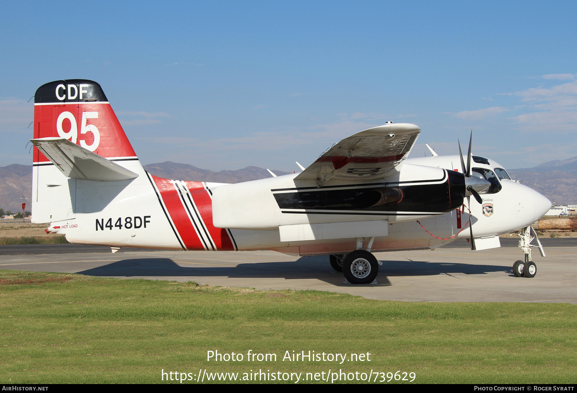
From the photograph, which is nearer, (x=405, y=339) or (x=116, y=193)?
(x=405, y=339)

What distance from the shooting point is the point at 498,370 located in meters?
5.59

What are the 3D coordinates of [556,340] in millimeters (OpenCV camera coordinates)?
(4194, 2264, 6957)

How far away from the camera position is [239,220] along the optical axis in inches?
543

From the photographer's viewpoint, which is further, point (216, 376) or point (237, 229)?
point (237, 229)

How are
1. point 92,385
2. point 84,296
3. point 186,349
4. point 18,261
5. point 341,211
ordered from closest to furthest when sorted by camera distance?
point 92,385
point 186,349
point 84,296
point 341,211
point 18,261

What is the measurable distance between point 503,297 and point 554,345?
4.53m

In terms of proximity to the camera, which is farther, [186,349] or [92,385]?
[186,349]

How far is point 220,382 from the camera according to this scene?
17.4ft

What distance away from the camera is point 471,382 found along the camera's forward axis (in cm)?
515

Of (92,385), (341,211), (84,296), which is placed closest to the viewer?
(92,385)

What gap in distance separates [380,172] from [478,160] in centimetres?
440

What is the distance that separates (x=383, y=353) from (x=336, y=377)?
123cm

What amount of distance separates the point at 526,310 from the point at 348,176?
587cm

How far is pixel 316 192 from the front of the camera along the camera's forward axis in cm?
1373

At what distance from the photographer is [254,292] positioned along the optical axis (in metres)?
12.1

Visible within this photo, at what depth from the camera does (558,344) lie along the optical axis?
22.2 ft

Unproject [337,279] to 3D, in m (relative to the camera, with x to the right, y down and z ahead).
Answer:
(1.65, 2.83, 15.15)

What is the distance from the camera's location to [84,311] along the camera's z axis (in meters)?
9.60

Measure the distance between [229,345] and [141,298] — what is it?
5181 millimetres

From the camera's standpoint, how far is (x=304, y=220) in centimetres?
1384

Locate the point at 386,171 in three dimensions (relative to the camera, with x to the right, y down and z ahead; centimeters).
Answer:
(286, -73, 1305)

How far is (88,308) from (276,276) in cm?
755
